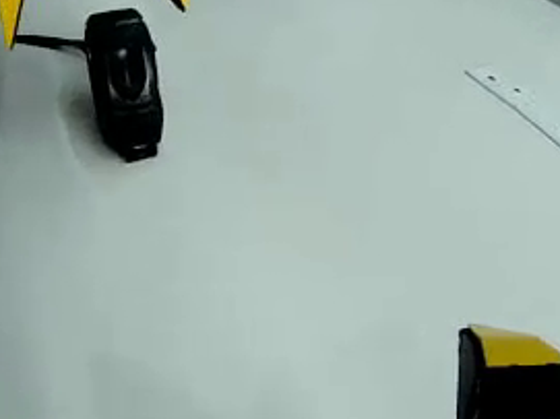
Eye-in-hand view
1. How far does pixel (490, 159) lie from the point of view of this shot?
354 mm
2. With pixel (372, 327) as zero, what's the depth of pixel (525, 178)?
109 mm
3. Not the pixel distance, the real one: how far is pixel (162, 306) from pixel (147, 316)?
10 mm
